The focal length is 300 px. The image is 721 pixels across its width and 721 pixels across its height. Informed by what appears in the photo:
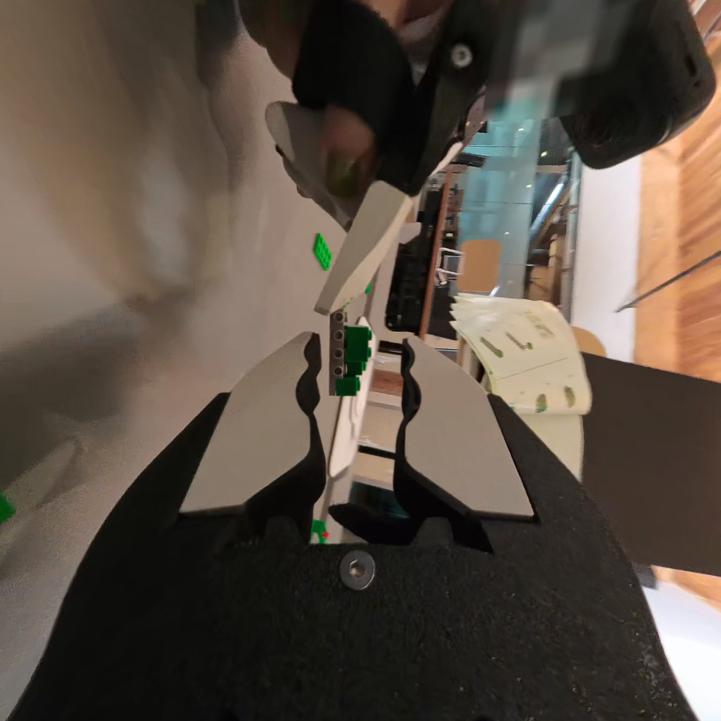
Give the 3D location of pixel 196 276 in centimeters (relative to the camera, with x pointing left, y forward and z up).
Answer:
(7.0, 13.0, 3.6)

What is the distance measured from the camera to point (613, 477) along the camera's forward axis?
1.440 ft

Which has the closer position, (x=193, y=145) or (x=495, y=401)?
(x=495, y=401)

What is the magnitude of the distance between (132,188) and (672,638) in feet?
11.533

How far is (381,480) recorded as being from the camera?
3.749 meters

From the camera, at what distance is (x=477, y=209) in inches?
171.67

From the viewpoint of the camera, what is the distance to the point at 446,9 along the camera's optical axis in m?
0.096

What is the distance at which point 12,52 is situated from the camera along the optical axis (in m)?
0.069

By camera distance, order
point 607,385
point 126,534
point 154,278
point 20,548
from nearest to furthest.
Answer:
1. point 126,534
2. point 20,548
3. point 154,278
4. point 607,385

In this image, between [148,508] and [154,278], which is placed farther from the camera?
[154,278]

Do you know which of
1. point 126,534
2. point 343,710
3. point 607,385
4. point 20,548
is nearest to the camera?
point 343,710

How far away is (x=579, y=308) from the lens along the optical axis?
12.153 feet

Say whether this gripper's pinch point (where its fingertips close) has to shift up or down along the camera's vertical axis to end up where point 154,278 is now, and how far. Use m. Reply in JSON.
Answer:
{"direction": "up", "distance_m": 0.021}

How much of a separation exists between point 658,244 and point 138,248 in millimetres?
5252

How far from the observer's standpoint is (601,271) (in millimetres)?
3739

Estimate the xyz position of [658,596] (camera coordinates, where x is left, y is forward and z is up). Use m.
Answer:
(-2.580, 2.619, -2.040)

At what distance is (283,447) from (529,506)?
0.056m

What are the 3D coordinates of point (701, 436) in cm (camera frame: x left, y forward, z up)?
(-52.0, 46.1, -11.6)

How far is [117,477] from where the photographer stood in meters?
0.109

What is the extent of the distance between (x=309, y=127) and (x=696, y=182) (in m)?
5.507

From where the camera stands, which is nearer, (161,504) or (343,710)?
(343,710)

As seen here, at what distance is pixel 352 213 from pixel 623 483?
1.822 ft

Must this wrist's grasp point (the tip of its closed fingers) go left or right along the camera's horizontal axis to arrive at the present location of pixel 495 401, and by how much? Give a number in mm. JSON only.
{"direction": "right", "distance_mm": 40}

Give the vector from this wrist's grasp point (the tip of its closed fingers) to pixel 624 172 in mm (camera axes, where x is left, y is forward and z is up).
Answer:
(-3430, 3784, 2431)

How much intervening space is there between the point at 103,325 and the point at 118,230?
0.031m

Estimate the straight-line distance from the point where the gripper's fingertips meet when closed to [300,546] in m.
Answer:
0.101

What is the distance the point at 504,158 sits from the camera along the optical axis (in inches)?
173.69
